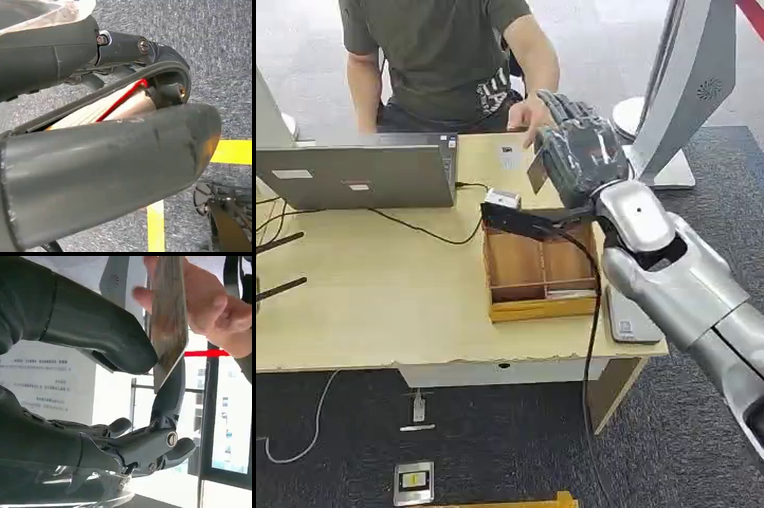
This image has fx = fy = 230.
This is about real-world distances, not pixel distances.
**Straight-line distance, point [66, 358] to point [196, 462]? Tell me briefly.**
The distance is about 2.34 m.

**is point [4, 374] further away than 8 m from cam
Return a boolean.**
False

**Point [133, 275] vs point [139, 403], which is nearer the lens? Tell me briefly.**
Point [133, 275] is closer.

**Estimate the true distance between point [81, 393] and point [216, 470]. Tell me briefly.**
Looks like 2.13 m.

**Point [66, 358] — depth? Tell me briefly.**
Roughly 3.20 m.

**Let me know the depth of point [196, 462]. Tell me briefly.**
3.18 m or so.

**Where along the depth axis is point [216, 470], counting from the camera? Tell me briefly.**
About 3.03 m from the camera.

